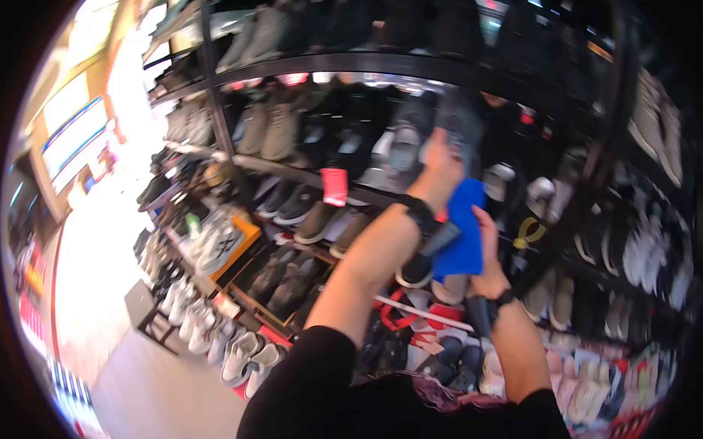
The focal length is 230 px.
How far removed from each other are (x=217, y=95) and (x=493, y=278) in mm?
910

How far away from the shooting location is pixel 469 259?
33.7 cm

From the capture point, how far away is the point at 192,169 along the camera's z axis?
104.3cm

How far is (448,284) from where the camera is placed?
0.587 meters

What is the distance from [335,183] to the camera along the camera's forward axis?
54.3 centimetres

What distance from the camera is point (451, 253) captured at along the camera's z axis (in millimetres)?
353

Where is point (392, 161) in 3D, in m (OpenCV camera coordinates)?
(0.094, -0.136, 0.523)

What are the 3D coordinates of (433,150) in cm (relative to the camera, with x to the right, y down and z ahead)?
(14.7, -12.5, 38.2)

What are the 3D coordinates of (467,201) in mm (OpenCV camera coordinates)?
(201, -33, 366)

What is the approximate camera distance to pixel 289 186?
85.3 cm

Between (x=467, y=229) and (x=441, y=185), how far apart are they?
3.42 inches

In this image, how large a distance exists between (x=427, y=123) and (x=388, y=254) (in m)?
0.346

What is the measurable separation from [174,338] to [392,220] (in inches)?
66.96

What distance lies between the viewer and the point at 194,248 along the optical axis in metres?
0.851

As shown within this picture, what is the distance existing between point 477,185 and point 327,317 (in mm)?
337

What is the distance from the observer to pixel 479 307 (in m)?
0.297

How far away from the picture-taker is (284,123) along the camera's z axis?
2.048ft

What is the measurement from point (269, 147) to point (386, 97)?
384 mm

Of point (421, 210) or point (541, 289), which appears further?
point (541, 289)
